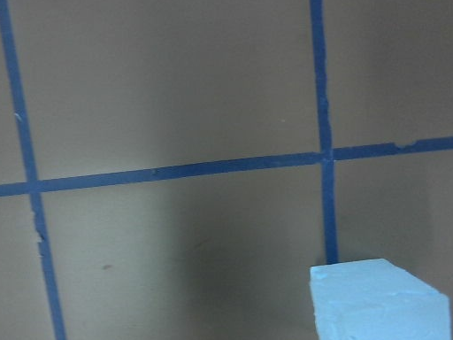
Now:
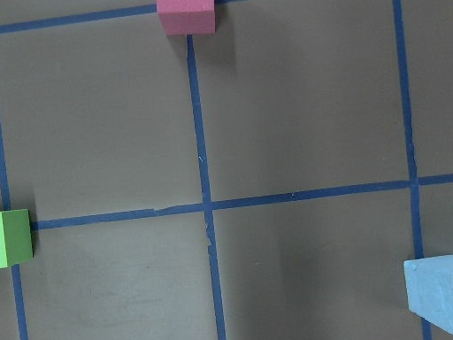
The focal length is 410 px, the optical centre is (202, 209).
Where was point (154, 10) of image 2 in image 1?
out of view
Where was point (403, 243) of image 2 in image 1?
[311, 243]
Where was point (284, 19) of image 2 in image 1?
out of view
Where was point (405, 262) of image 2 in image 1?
[312, 269]
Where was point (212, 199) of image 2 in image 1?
[40, 177]
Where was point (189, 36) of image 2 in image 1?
out of view
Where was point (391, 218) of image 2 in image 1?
[294, 206]
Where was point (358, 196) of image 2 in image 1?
[248, 174]
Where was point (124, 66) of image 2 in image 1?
out of view
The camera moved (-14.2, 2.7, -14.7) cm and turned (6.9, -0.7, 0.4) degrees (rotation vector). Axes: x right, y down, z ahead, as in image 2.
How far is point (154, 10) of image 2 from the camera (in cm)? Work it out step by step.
In image 1: out of view, so can't triangulate
Depth by eye ≈ 48.1 cm
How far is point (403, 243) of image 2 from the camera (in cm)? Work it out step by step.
In image 1: (311, 243)
Lens distortion: small
Without the rotation = (311, 243) rotated by (-6.9, 0.7, -0.4) degrees = (319, 293)
Parallax in x = 319 − 403 = -84 px
Pixels from centre = 319 − 202 = 117 px
Depth = (focal length × move right − pixels from centre × move ahead) ÷ parallax = (410 × (-14.2) − 117 × (-14.7)) ÷ (-84) = (-5822 − (-1719.9)) ÷ (-84) = -4102.1 ÷ (-84) = 48.8 cm
